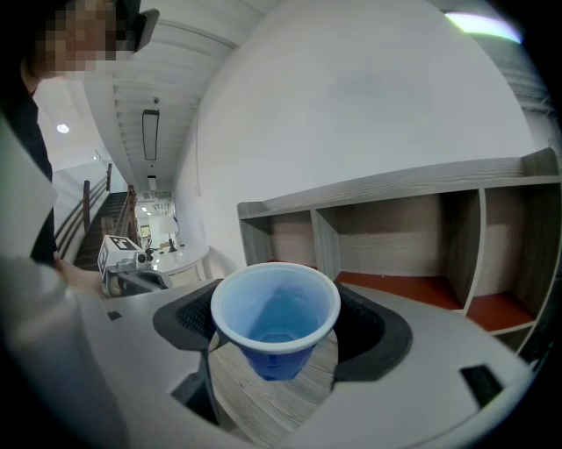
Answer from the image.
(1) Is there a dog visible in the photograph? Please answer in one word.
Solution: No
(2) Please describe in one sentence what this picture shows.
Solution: A gripper holds a blue cup with a pale interior in front of a grey wooden shelf unit against a white wall, with a person and a staircase visible to the left.
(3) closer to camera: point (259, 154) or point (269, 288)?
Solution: point (269, 288)
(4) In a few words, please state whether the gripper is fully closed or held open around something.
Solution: Held open around an object
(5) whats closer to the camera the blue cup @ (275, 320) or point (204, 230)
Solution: the blue cup @ (275, 320)
